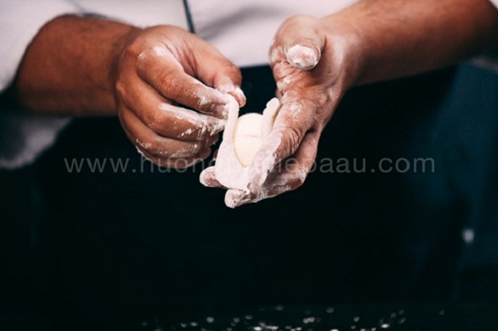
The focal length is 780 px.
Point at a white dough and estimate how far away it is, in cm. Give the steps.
Position in the image: (242, 143)
Edge pixels: (223, 185), (273, 98)
Apparent span = √((273 − 223)² + (185 − 98)²) = 100 px
Physical span ≈ 7.2 cm
Depth = focal length × physical span / apparent span = 780 × 7.2 / 100 = 56.2 cm
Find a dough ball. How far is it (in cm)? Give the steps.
Position in the image: (247, 137)
Edge pixels: (243, 166), (251, 113)
Apparent span = √((251 − 243)² + (166 − 113)²) = 54 px
Physical span ≈ 3.9 cm
Depth = focal length × physical span / apparent span = 780 × 3.9 / 54 = 56.3 cm
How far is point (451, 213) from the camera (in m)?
0.749
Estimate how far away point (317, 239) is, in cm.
72.1
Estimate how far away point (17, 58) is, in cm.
68.5
